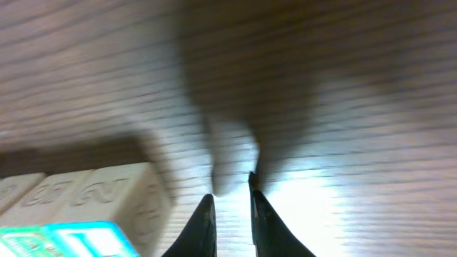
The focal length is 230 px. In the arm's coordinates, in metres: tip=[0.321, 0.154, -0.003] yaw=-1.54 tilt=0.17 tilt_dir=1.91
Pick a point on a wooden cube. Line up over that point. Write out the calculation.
Wooden cube: at (121, 197)
Going straight down, the gripper lands at: (228, 198)
Offset right in the image ~ -0.035 m
Offset up in the image ~ 0.015 m
Image right, in the arm's axes = (cos(yaw), sin(yaw)) = (cos(-1.54), sin(-1.54)) = (0.031, -1.000)
Image up, in the arm's axes = (-sin(yaw), cos(yaw)) = (1.000, 0.031)
Move = offset right * image right + offset up * image up = -0.035 * (0.031, -1.000) + 0.015 * (1.000, 0.031) = (0.014, 0.035) m
Target = tip + move = (0.321, 0.154) + (0.014, 0.035) = (0.335, 0.189) m
Length of the move = sqrt(0.014**2 + 0.035**2) = 0.038 m
Lined up to begin with (within 0.02 m)? 0.038 >= 0.02, so no
